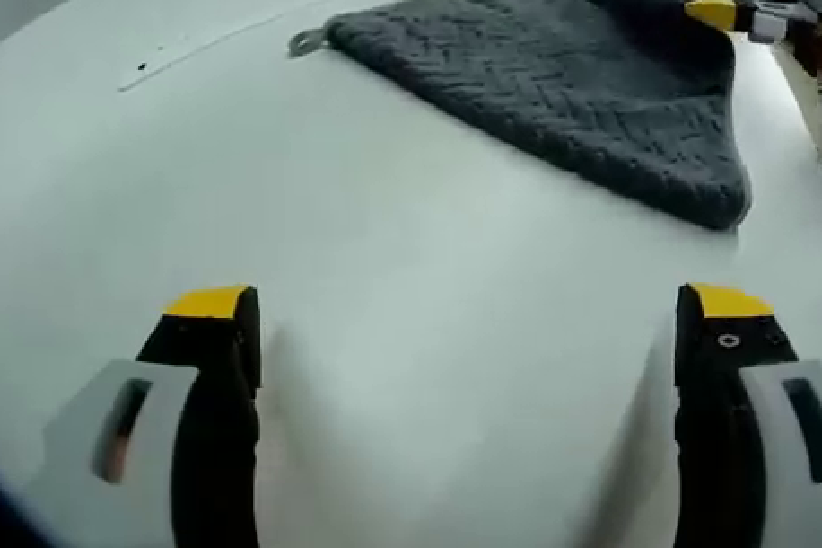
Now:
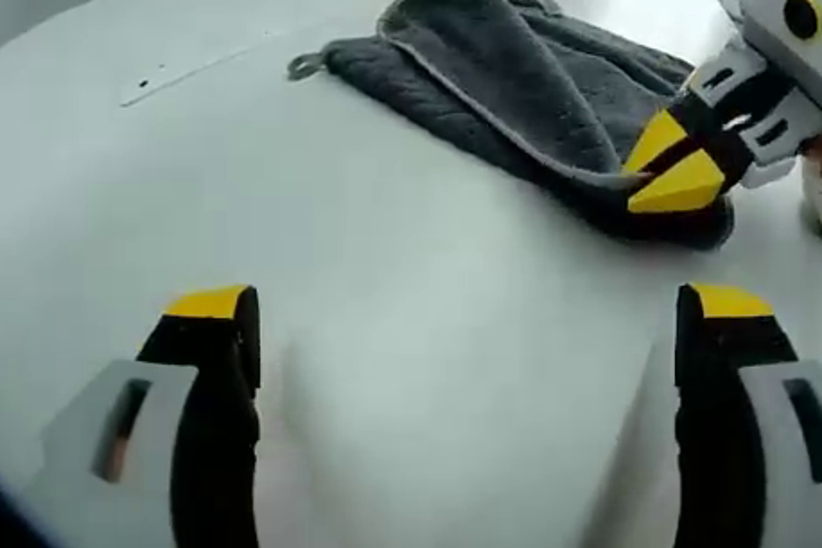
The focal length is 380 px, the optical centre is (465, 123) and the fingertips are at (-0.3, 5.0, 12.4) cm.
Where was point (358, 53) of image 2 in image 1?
[361, 26]
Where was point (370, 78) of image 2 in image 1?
[374, 51]
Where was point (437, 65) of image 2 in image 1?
[442, 38]
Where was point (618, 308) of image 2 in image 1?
[625, 286]
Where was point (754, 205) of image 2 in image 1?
[769, 184]
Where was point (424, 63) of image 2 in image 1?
[429, 36]
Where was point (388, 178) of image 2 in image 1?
[392, 154]
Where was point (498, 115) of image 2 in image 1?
[506, 88]
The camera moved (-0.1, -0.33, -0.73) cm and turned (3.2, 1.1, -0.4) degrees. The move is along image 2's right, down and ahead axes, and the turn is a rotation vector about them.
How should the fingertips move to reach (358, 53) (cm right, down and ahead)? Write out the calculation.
In image 1: (361, 26)
Lens distortion: small
Corrected for the turn = (361, 26) rotated by (-3.2, -1.1, 0.4) degrees = (355, 47)
Shift in y = 47 - 53 = -6 px, too small to triangulate
Depth ≈ 30.2 cm
Right of the camera ≈ -8.9 cm
Down from the camera ≈ -5.8 cm
Offset = (right, down, depth) - fingertips = (-8.9, -5.8, 30.2) - (-0.3, 5.0, 12.4) = (-8.6, -10.8, 17.8) cm
Between the fingers? no
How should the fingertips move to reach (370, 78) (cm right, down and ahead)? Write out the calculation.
In image 1: (374, 51)
Lens distortion: small
Corrected for the turn = (374, 51) rotated by (-3.2, -1.1, 0.4) degrees = (368, 72)
Shift in y = 72 - 78 = -6 px, too small to triangulate
Depth ≈ 28.4 cm
Right of the camera ≈ -7.3 cm
Down from the camera ≈ -3.5 cm
Offset = (right, down, depth) - fingertips = (-7.3, -3.5, 28.4) - (-0.3, 5.0, 12.4) = (-7.0, -8.5, 16.0) cm
Between the fingers? no
